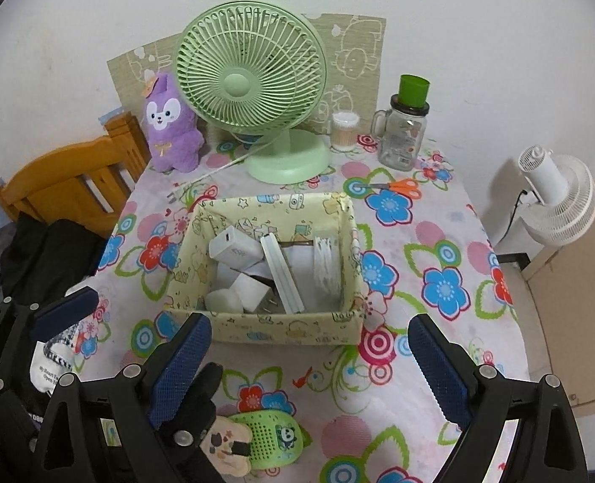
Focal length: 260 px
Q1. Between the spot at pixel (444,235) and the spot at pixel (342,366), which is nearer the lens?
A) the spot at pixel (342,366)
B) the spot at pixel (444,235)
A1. A) the spot at pixel (342,366)

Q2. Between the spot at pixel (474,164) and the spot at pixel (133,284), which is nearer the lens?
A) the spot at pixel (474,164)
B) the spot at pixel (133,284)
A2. B) the spot at pixel (133,284)

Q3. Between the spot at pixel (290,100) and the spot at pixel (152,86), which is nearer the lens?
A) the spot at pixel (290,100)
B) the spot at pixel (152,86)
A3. A) the spot at pixel (290,100)

